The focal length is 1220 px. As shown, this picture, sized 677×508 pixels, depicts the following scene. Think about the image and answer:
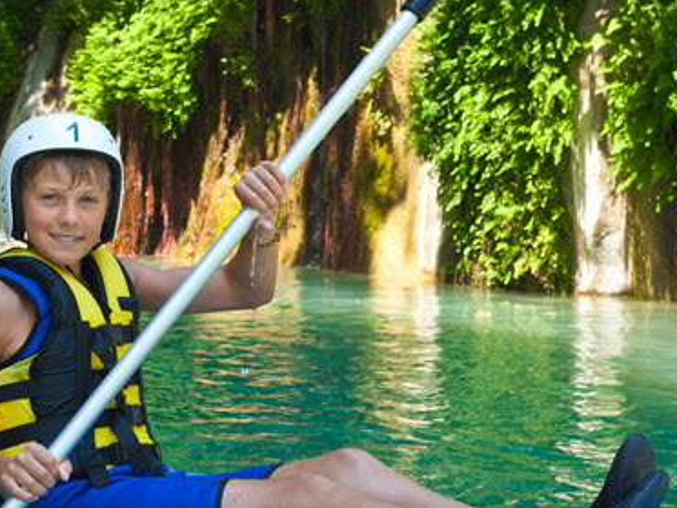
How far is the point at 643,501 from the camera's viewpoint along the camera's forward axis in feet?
7.78

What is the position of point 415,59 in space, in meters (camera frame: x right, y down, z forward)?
(0.77, -1.95, 12.24)

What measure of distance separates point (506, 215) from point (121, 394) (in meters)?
8.36

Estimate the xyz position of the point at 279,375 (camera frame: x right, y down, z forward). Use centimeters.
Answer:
(-29, 59, 594)

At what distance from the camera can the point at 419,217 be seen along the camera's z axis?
12513mm

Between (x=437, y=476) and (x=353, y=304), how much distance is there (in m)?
5.37

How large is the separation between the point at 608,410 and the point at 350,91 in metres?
2.87

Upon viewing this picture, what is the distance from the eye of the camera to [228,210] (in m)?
14.8

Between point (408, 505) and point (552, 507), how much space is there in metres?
1.17

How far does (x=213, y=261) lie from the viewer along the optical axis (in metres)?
2.65

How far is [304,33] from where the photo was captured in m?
14.7

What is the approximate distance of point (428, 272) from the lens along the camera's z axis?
12.3m

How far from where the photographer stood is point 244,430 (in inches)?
184

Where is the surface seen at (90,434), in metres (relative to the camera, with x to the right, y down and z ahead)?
(-0.54, 0.39, 2.62)

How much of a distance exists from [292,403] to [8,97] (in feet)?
51.7

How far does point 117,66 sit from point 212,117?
1411mm

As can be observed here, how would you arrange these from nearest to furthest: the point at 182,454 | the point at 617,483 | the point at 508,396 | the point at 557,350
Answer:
the point at 617,483
the point at 182,454
the point at 508,396
the point at 557,350

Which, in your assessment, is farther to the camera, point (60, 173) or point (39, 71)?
point (39, 71)

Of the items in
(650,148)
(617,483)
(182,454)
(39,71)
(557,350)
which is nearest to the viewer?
(617,483)

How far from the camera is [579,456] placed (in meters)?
4.34

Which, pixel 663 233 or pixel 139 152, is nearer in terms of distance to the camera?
pixel 663 233

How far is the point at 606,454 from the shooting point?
4379 mm

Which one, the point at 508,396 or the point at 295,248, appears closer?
the point at 508,396
